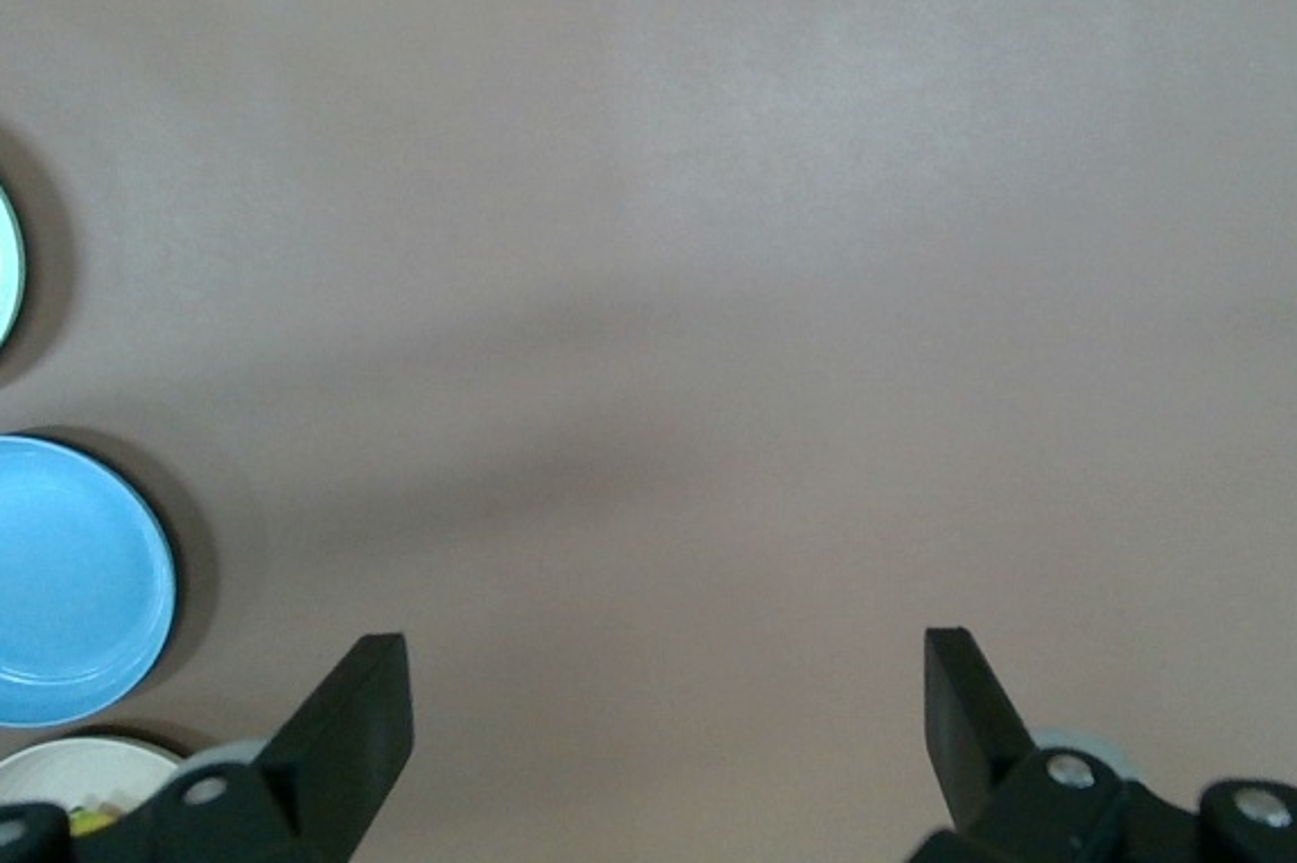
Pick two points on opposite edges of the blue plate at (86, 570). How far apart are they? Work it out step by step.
True size ≈ 17.6 cm
Opposite edges: (88, 457), (88, 715)
Size in pixels = 715 − 457 = 258 px
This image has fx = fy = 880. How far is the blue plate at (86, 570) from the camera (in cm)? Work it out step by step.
Distance = focal length × true size / size in pixels = 880 × 17.6 / 258 = 60.0 cm
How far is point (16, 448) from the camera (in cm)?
55.6
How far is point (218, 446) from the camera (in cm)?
57.7
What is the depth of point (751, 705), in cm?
60.9
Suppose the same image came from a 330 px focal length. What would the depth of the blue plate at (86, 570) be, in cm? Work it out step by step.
Distance = focal length × true size / size in pixels = 330 × 17.6 / 258 = 22.5 cm
